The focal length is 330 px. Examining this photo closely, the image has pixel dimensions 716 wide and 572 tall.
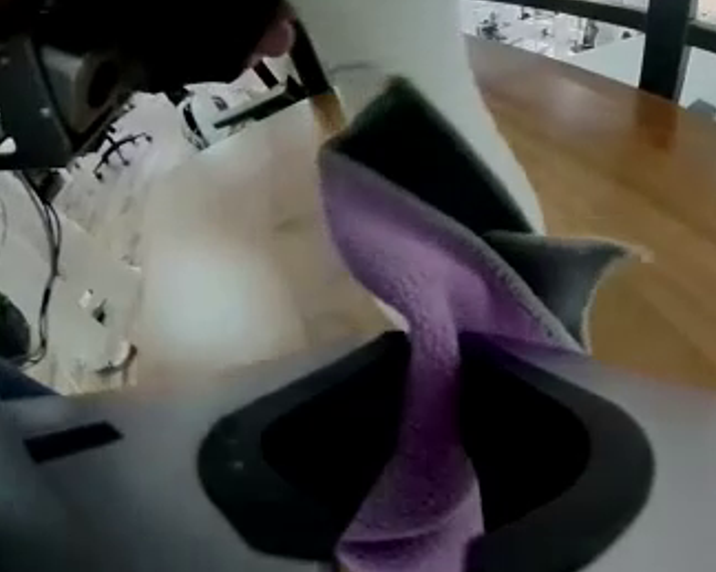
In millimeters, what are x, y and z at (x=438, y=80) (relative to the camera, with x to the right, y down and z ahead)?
(22, -59, 82)

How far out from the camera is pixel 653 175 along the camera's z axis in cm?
20.3

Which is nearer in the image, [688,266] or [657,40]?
[688,266]

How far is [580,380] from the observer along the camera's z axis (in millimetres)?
71

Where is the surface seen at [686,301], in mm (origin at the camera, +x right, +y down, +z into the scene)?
(202, 27, 156)

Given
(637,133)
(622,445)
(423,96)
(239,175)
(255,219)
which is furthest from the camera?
(239,175)

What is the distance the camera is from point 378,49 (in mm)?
73

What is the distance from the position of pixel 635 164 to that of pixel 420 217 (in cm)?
25.7

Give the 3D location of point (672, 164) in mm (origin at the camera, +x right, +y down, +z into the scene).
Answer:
(273, -87, 198)

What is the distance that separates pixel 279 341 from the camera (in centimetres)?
26.2

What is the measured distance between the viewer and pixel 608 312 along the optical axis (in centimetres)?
17.9

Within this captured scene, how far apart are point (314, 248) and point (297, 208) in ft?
0.21

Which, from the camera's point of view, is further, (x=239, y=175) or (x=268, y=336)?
(x=239, y=175)

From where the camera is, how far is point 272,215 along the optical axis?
0.35 metres

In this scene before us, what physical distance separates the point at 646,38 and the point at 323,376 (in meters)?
0.54

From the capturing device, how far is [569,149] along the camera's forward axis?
0.25m

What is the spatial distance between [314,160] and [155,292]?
0.23 meters

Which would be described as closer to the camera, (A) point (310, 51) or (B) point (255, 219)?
(B) point (255, 219)

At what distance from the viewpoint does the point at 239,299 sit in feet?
0.98

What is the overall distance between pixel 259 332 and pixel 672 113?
45.5cm

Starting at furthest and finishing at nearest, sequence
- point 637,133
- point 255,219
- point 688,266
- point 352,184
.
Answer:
1. point 255,219
2. point 637,133
3. point 688,266
4. point 352,184

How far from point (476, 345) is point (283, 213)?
0.29 meters

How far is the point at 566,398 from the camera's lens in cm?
6.7
